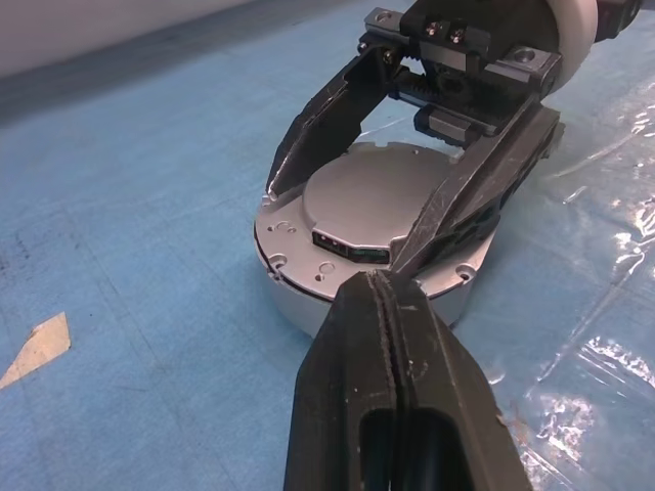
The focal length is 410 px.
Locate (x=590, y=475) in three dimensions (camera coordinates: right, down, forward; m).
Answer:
(0.077, 0.067, 0.117)

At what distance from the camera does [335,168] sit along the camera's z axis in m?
0.16

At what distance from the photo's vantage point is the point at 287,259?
0.14 m

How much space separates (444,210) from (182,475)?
0.383 feet

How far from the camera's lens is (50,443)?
0.14 m

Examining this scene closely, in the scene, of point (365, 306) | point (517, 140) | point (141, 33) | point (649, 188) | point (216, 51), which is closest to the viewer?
point (365, 306)

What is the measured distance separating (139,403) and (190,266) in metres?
0.07

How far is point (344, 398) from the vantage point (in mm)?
61

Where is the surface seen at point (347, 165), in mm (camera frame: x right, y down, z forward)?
(8, -33, 160)

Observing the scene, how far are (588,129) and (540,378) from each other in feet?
0.62

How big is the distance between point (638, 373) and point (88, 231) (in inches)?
10.51

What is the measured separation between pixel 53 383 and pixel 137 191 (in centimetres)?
13.2

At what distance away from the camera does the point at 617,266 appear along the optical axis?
17.1 centimetres

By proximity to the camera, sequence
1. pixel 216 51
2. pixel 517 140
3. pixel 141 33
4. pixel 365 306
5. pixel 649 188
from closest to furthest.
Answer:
pixel 365 306
pixel 517 140
pixel 649 188
pixel 216 51
pixel 141 33

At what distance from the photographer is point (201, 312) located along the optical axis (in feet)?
0.58

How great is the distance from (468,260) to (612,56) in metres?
0.31

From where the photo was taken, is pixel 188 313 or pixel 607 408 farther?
pixel 188 313

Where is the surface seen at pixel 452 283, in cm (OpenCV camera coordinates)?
(4.0, 1.1, 12.9)

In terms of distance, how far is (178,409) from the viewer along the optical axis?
0.475 feet

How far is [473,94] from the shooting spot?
0.493ft

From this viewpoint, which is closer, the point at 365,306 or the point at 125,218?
the point at 365,306

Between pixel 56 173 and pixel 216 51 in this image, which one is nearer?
pixel 56 173

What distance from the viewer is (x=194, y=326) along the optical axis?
0.17 metres
